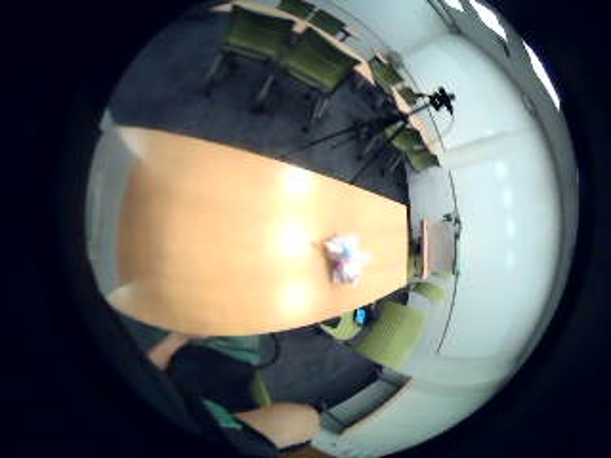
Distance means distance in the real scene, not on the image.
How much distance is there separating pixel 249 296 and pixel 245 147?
40.48 inches

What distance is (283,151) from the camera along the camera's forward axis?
1.104m

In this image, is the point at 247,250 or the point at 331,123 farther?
the point at 331,123

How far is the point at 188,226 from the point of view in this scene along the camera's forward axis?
241 millimetres

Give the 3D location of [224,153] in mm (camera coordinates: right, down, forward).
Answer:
(-200, -156, 285)

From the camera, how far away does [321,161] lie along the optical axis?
1.293 meters

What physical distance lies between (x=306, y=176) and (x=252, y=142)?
2.812 ft

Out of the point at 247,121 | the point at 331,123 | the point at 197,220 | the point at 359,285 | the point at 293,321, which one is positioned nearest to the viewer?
the point at 197,220

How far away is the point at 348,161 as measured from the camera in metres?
1.489

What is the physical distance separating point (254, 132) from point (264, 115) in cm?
22.3

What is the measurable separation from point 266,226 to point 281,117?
4.089 ft

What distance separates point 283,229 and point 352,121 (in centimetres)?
199.3

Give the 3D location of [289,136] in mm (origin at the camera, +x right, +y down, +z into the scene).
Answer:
(-183, -735, 1144)

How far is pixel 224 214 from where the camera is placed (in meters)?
0.285

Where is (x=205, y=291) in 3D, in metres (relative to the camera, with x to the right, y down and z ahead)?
(-0.226, 0.153, 0.245)

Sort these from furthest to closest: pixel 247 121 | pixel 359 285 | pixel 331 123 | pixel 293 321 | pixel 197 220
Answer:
pixel 331 123, pixel 247 121, pixel 359 285, pixel 293 321, pixel 197 220

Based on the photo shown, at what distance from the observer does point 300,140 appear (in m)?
1.201

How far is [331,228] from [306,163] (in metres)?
0.930

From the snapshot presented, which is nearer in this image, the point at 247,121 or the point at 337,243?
the point at 337,243

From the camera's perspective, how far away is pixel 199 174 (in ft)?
0.839

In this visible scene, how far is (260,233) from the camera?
1.069 feet

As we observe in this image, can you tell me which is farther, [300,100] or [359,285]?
[300,100]

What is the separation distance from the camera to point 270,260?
0.333m
